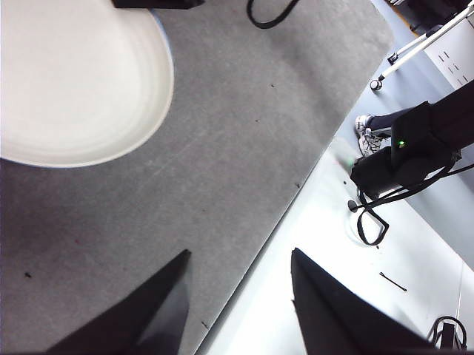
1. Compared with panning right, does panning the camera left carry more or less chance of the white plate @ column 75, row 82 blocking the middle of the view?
more
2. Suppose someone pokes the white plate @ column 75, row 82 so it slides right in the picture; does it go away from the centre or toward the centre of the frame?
toward the centre
